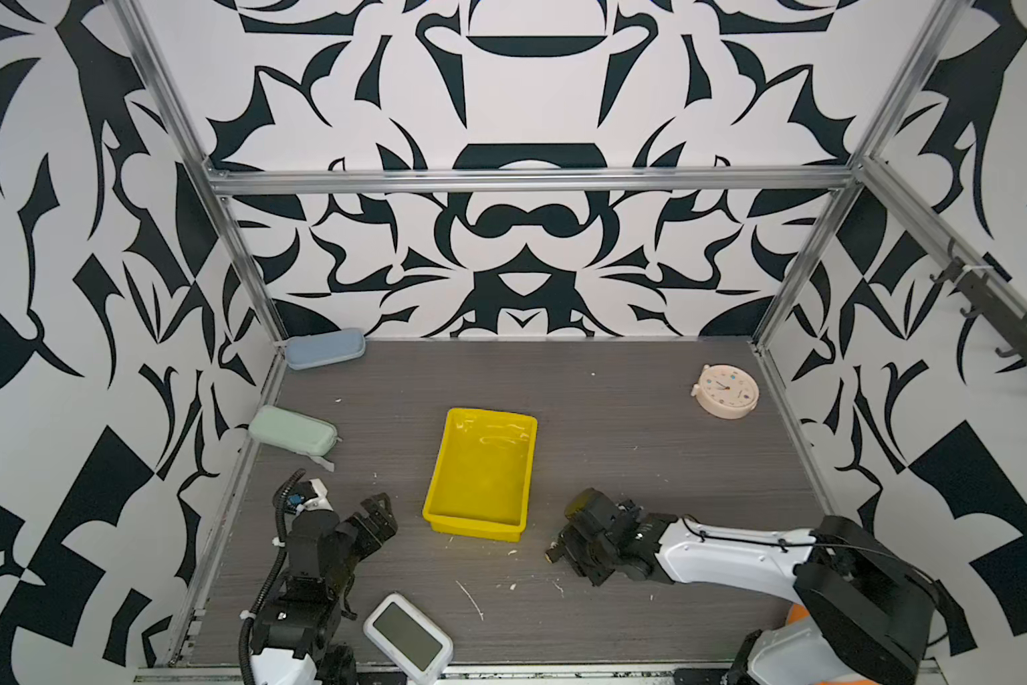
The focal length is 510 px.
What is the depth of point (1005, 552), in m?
0.692
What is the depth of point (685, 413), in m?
1.103
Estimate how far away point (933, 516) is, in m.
0.755
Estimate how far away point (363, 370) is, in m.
1.195
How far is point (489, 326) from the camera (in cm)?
125.2
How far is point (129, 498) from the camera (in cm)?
77.5
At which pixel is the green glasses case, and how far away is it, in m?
(277, 426), 1.041 m
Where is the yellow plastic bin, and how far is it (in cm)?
(481, 483), 97.3 cm
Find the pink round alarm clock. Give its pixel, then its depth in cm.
(724, 392), 110.0 cm
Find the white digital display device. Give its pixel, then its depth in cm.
(424, 653), 75.7 cm
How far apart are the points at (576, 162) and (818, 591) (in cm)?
81.8
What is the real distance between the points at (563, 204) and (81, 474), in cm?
90.7
